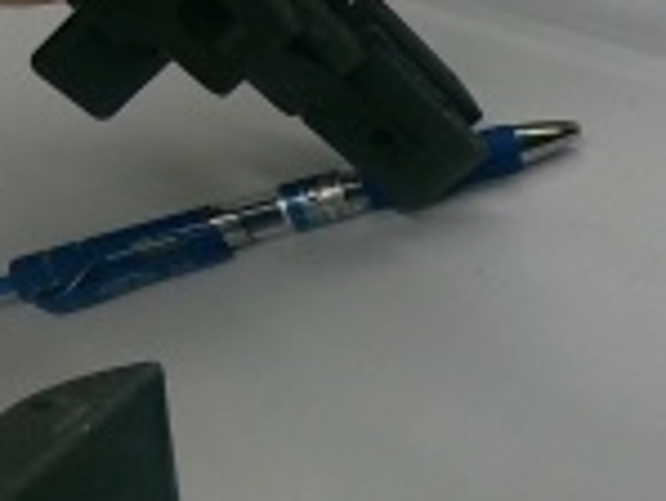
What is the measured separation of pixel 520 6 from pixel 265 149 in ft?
0.283

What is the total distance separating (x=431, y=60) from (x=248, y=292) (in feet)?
0.236

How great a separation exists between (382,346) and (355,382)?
11 millimetres

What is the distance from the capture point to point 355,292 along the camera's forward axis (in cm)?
23.1

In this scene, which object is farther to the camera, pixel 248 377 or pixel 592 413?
pixel 248 377

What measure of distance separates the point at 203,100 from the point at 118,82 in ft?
0.279

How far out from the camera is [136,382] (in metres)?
0.086

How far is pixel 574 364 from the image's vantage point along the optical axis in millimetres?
200

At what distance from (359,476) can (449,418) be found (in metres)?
0.022

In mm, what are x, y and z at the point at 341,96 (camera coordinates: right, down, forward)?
(3, -32, 212)

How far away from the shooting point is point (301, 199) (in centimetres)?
24.6

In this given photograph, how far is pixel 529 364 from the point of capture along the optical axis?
8.00 inches

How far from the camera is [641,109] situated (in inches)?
9.66

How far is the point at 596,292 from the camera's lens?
21.1 cm

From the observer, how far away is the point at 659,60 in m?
0.256

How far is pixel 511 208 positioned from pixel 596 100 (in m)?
0.043

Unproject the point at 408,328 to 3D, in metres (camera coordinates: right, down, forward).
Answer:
(0.018, 0.018, 0.220)

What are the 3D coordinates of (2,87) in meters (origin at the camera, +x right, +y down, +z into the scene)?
(-0.096, -0.048, 0.328)

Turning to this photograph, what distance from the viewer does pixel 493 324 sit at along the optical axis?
0.213m
